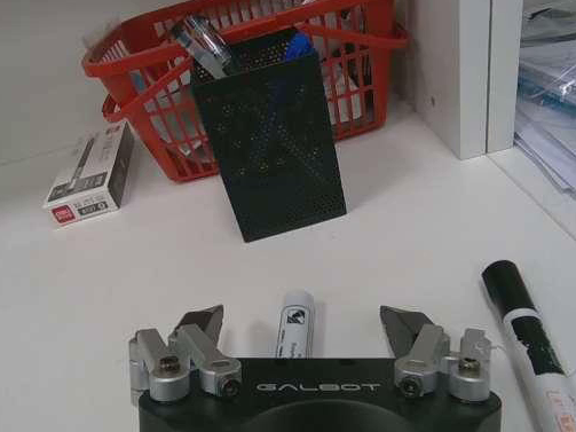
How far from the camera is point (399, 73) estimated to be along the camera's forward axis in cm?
41.5

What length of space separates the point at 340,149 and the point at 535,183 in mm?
149

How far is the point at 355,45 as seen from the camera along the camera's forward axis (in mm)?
324

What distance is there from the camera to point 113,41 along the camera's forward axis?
0.401 m

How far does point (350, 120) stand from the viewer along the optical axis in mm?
373

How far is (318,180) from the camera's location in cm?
28.3

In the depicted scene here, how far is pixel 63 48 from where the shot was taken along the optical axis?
46.8 centimetres

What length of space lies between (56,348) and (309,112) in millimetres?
203

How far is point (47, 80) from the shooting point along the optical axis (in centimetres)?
48.4

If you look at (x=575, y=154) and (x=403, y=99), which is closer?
(x=575, y=154)

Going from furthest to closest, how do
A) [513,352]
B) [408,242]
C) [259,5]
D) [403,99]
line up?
1. [259,5]
2. [403,99]
3. [408,242]
4. [513,352]

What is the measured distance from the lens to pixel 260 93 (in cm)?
24.6

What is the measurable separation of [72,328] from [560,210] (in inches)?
11.75

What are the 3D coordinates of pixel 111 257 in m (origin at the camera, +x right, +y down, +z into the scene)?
(-0.129, 0.030, 0.324)

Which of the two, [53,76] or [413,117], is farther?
[53,76]

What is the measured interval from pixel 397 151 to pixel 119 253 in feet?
0.737

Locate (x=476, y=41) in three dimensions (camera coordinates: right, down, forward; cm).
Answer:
(11.6, -10.7, 27.4)

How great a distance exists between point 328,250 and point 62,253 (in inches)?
8.27

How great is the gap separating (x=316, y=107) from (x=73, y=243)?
225 mm

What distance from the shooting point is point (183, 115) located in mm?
337

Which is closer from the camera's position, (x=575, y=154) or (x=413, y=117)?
(x=575, y=154)

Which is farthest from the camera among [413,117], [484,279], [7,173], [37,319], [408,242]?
[7,173]

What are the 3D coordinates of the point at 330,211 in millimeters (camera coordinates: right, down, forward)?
(28, -3, 297)
